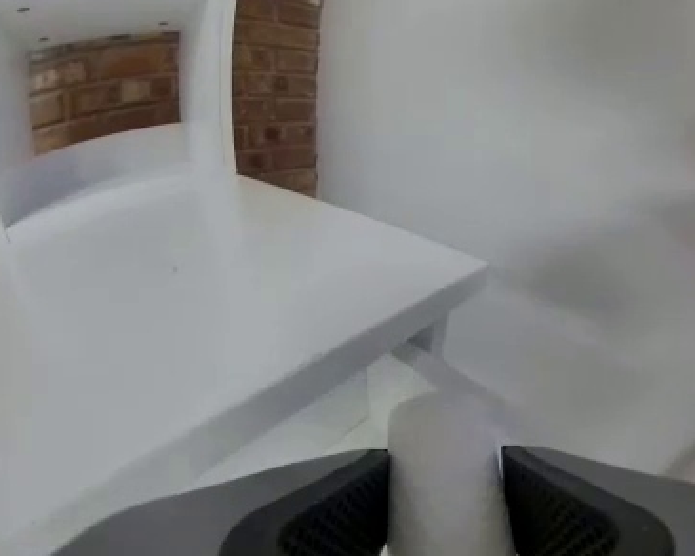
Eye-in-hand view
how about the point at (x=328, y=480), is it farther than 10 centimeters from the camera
no
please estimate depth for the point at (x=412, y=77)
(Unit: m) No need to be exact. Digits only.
0.49
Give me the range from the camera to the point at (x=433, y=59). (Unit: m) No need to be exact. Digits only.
0.44
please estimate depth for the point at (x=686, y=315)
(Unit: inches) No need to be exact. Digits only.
8
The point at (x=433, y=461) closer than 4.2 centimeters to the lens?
no
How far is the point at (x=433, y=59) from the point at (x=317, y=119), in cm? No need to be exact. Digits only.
40
